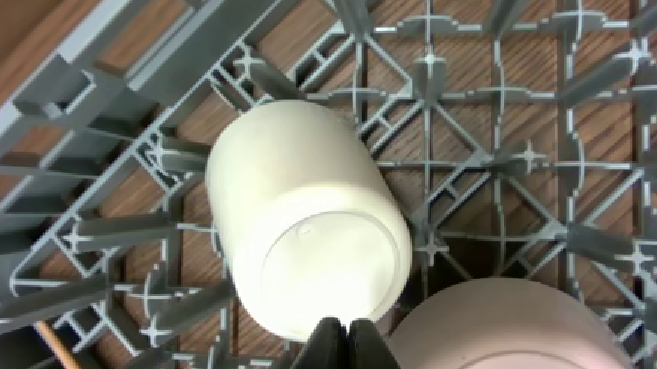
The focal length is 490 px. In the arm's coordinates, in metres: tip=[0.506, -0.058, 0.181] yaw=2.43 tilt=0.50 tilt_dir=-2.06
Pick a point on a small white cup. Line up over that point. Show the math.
Small white cup: pixel (310, 223)
Spot straight below the gripper: (363, 295)
Offset right in the picture ≈ -0.014 m
Offset up in the picture ≈ 0.022 m
Picture right, in the arm's axes = (cos(yaw), sin(yaw)) = (cos(2.43), sin(2.43)) = (-0.757, 0.653)
Picture up, in the arm's axes = (-sin(yaw), cos(yaw)) = (-0.653, -0.757)
Move = offset right × picture right + offset up × picture up = -0.014 × (-0.757, 0.653) + 0.022 × (-0.653, -0.757) = (-0.004, -0.026) m
Goal = tip + move = (0.506, -0.058) + (-0.004, -0.026) = (0.502, -0.084) m
Distance to move = √((-0.004)² + (-0.026)²) = 0.026 m
Lined up before the move (within 0.02 m)? 0.026 ≥ 0.02, so no
